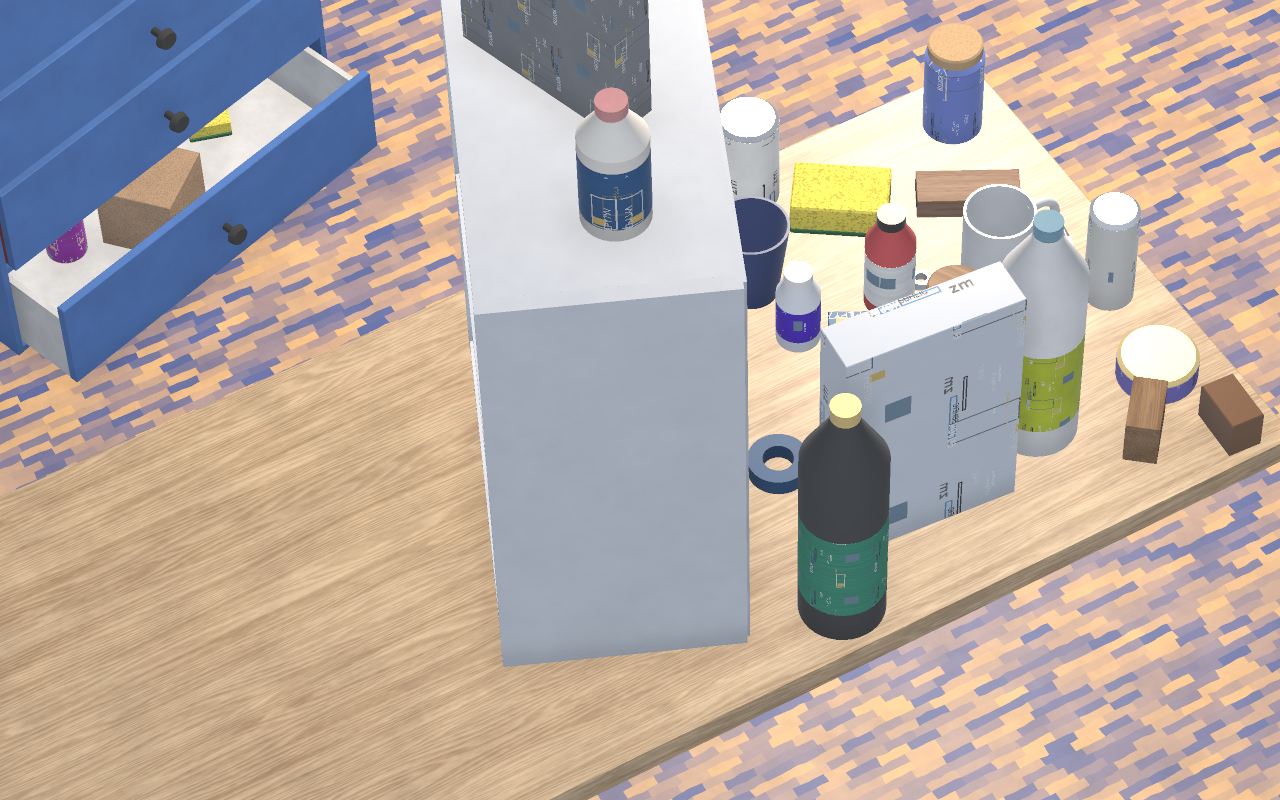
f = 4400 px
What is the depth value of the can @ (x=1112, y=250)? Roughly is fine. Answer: 15 ft
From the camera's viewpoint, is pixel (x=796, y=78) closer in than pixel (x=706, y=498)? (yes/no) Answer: No
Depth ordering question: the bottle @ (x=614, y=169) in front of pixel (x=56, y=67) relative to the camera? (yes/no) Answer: Yes
